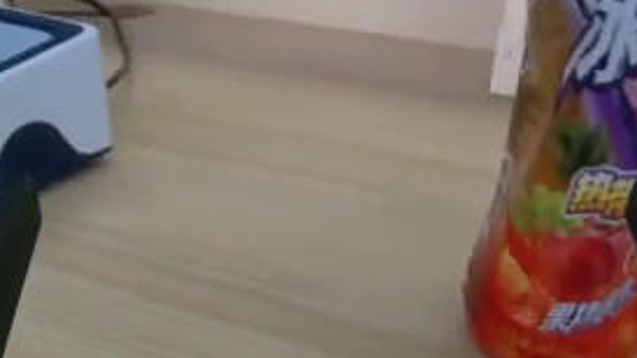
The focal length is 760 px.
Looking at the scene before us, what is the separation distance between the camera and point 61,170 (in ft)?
1.212

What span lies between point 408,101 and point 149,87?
16.7 cm

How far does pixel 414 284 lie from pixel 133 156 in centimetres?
17.6

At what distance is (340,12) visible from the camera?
0.641 meters

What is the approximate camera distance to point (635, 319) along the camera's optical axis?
242 millimetres

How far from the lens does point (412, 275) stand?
0.311 metres

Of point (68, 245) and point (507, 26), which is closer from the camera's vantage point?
point (68, 245)

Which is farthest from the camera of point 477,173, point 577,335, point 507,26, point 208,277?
point 507,26

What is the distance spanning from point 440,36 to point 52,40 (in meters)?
0.344

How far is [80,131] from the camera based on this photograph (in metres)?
0.375

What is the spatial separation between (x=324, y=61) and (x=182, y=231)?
0.830ft

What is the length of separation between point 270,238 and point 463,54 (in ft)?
0.975

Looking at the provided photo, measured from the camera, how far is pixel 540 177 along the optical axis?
229 millimetres

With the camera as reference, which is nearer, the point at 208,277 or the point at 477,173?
the point at 208,277

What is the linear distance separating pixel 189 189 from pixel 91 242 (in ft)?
0.204

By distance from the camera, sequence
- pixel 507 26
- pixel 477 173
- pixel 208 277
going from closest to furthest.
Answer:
1. pixel 208 277
2. pixel 477 173
3. pixel 507 26

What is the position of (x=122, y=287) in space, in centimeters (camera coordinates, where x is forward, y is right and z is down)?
(29.8, -7.8, 4.3)

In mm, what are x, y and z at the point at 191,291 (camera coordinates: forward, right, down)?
(296, -50, 44)

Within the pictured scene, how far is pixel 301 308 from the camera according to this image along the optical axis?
0.949 feet

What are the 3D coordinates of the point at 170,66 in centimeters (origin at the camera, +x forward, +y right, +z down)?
(53.7, -10.4, -7.9)

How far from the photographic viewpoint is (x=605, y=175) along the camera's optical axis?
0.721 ft

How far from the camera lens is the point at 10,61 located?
0.339m
